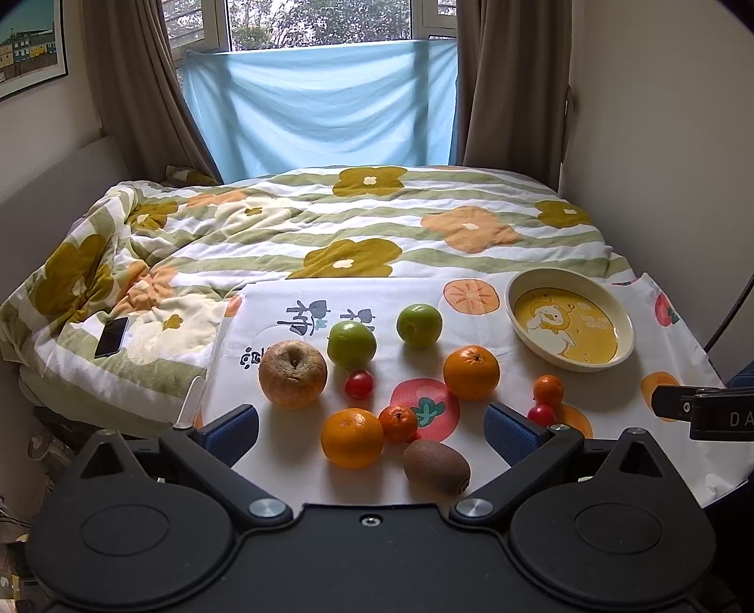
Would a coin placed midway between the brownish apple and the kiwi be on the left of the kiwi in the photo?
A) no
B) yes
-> B
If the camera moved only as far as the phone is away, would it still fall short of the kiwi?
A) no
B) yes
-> A
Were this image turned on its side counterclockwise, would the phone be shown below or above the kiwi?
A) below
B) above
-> A
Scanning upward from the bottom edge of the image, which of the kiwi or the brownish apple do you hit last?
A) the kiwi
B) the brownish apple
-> B
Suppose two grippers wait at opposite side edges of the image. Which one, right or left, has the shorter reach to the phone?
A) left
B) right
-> A
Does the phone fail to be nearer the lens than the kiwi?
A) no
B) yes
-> B
